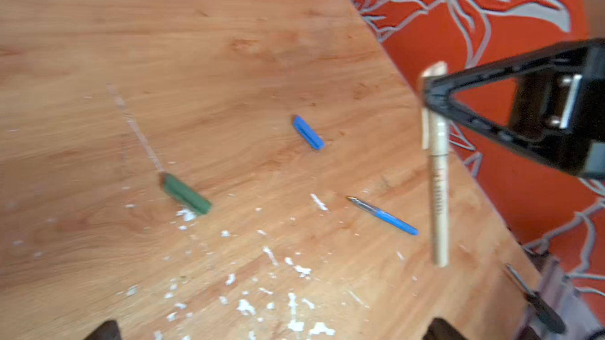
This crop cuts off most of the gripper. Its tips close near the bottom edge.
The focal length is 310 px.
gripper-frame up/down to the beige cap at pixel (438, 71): 4.7 cm up
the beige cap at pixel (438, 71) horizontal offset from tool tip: 11.1 cm to the right
